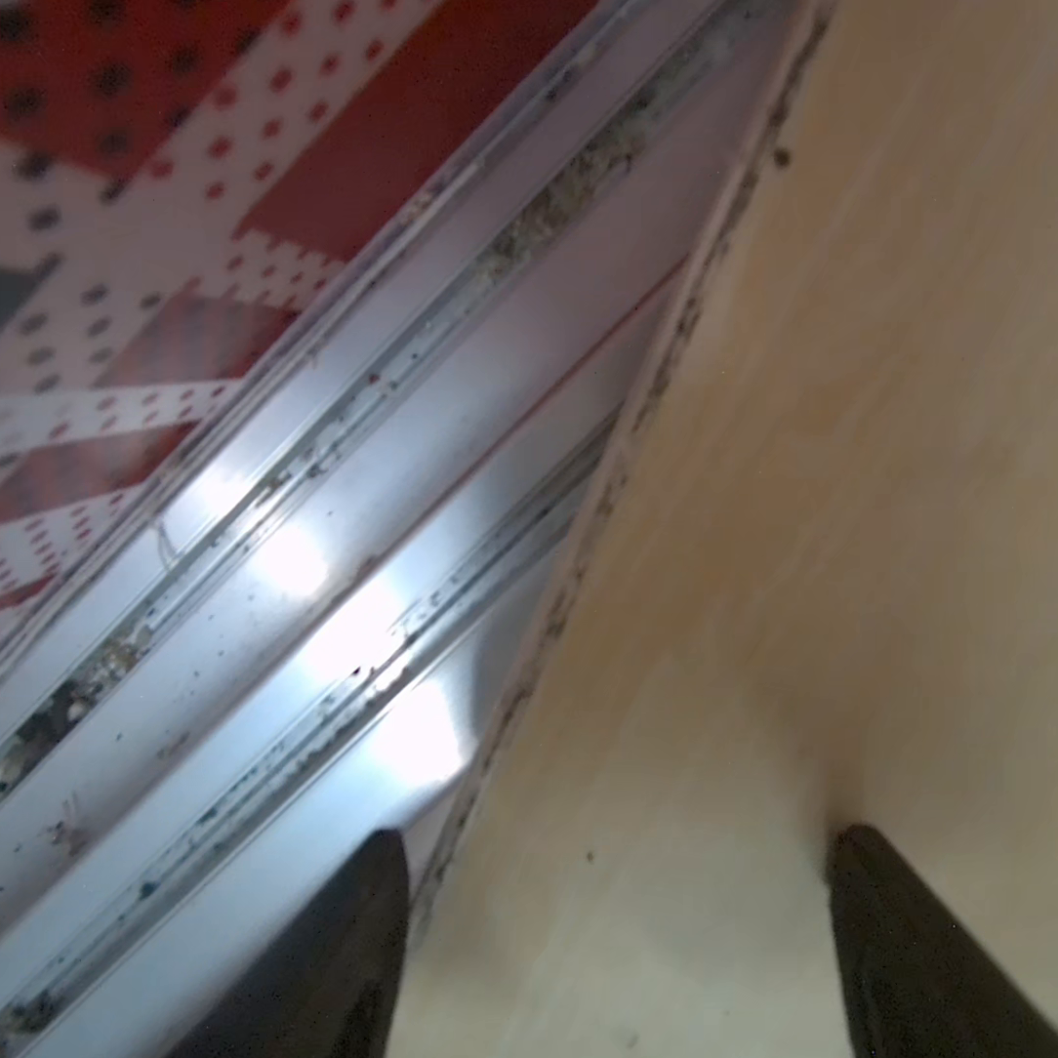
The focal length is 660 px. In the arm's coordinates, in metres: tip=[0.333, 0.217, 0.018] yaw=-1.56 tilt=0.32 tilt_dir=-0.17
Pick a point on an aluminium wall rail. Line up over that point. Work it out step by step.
Aluminium wall rail: pixel (280, 577)
Where the gripper would land: (618, 843)
Error right in the picture ≈ -0.070 m
Error up in the picture ≈ 0.027 m
Picture right, in the arm's axes = (cos(yaw), sin(yaw)) = (cos(-1.56), sin(-1.56)) = (0.011, -1.000)
Picture up, in the arm's axes = (-sin(yaw), cos(yaw)) = (1.000, 0.011)
Move = error right × picture right + error up × picture up = -0.070 × (0.011, -1.000) + 0.027 × (1.000, 0.011) = (0.026, 0.070) m
Target = tip + move = (0.333, 0.217) + (0.026, 0.070) = (0.359, 0.287) m
Distance to move = √(0.026² + 0.070²) = 0.075 m
Lined up already (within 0.02 m)? 0.075 ≥ 0.02, so no
